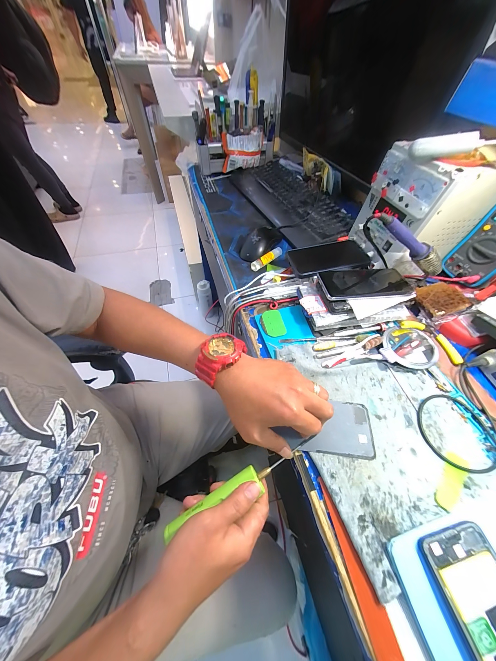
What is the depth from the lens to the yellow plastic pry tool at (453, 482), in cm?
26.5
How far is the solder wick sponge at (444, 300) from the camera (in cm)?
40.3
